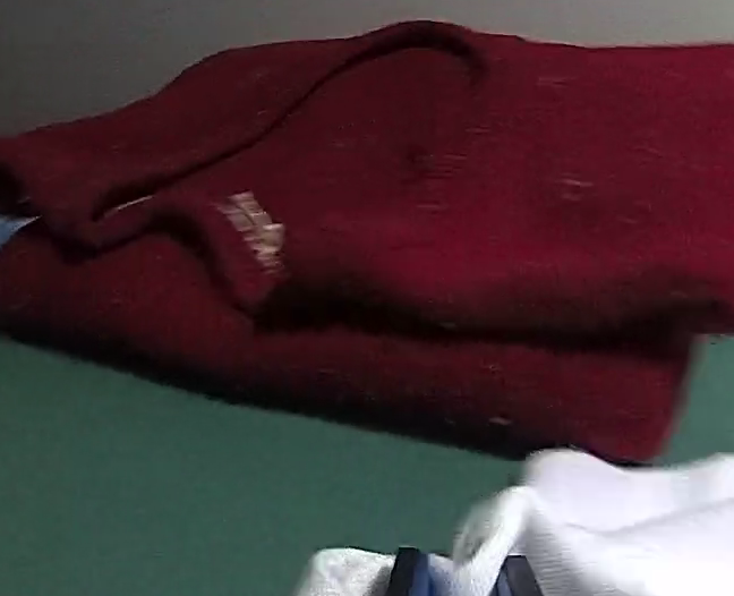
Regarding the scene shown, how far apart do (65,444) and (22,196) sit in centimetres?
11.5

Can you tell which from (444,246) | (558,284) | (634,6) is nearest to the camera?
(558,284)

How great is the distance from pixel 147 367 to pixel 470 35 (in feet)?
0.616

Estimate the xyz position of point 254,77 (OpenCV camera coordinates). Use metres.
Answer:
(-0.053, -0.101, 0.378)

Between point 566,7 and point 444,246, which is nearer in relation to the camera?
point 444,246

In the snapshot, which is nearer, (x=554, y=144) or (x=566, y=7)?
(x=554, y=144)

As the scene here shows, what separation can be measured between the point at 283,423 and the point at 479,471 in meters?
0.066

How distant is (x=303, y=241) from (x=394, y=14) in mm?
240

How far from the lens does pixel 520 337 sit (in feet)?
0.684

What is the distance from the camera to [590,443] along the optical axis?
0.200 m

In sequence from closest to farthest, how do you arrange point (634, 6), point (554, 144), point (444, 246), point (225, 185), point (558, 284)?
point (558, 284), point (444, 246), point (554, 144), point (225, 185), point (634, 6)

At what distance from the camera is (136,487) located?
24.5cm

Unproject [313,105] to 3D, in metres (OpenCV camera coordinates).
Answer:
(-0.023, -0.079, 0.345)

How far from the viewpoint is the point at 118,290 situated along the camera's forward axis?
286mm

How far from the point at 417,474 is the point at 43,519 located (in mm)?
119

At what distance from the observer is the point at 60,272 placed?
30.8cm

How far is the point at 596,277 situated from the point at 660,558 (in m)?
0.071

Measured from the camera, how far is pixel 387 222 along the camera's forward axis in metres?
0.233

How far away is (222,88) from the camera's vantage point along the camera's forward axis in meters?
0.377

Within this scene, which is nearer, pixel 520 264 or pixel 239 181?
pixel 520 264

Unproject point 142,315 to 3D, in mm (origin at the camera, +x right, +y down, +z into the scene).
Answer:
(-76, 5, 280)

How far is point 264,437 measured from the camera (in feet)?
0.821

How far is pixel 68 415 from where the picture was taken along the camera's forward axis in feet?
0.939
